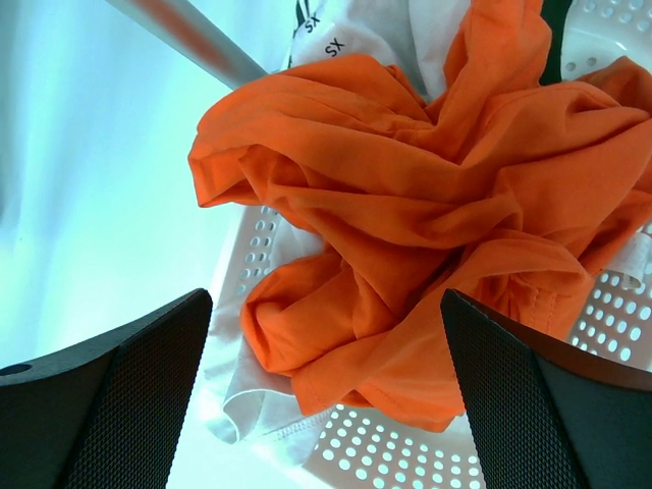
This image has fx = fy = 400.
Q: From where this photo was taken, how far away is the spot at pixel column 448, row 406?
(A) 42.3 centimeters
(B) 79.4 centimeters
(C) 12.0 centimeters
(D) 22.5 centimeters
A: D
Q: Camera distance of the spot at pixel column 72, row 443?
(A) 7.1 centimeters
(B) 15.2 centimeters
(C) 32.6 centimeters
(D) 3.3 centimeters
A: A
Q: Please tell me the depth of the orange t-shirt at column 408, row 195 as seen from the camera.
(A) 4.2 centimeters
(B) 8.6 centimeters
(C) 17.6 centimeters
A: C
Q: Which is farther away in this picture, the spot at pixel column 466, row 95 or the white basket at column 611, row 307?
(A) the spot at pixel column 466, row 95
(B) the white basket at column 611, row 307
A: B
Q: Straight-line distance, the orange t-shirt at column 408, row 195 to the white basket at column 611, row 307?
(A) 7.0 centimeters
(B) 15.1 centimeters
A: B
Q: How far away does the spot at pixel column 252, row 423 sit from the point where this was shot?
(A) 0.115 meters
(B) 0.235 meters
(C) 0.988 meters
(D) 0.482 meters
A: B
